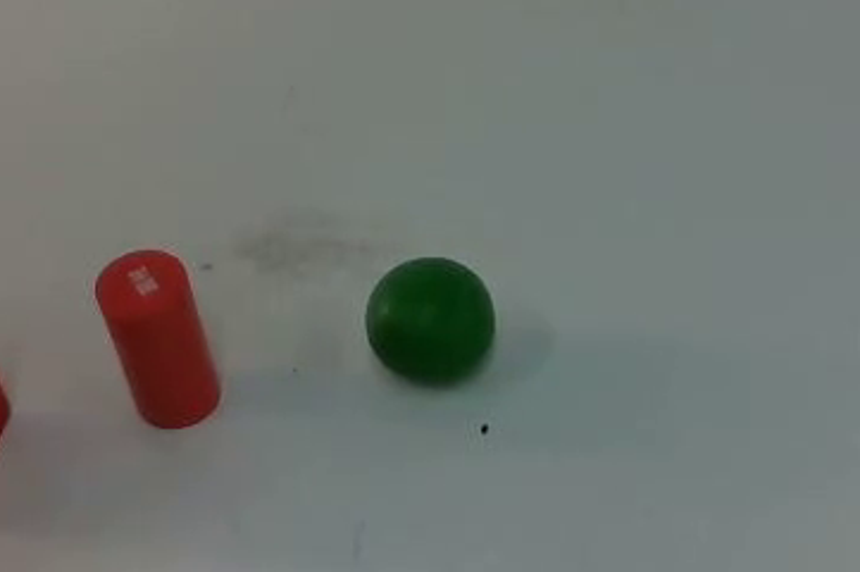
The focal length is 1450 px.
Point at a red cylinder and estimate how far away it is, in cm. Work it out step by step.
Pixel: (158, 339)
Opposite edges: (118, 355), (203, 323)
Size in pixels = sqrt((203 - 118)^2 + (355 - 323)^2) = 91 px
Actual size: about 2.9 cm
Depth = focal length * actual size / size in pixels = 1450 * 2.9 / 91 = 46.2 cm
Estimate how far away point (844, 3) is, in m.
0.65
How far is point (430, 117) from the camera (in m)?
0.60
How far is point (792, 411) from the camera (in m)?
0.50
